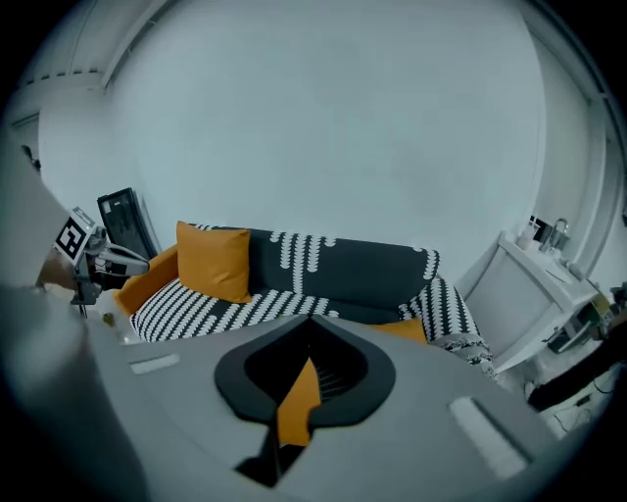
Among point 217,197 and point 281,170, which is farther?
point 217,197

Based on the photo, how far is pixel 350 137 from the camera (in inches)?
17.86

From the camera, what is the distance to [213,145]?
559mm

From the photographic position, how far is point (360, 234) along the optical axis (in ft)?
2.052

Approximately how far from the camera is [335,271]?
639 millimetres

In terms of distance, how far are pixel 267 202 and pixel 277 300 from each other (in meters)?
0.473

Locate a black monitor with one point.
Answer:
(121, 221)

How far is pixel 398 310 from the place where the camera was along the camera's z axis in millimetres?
632

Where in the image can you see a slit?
(294,402)

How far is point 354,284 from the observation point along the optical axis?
2.093ft

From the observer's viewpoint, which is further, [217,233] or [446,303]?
[217,233]

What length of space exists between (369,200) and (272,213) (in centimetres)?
43.0

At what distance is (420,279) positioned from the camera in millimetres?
562

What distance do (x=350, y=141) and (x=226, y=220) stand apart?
718mm

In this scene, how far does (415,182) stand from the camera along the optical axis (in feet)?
1.547

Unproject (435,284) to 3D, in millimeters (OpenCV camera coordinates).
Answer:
(526, 158, 532)

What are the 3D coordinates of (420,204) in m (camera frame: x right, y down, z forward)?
(0.422, -0.175, 0.504)

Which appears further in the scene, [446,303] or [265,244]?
[265,244]

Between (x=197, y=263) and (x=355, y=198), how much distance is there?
0.769 metres
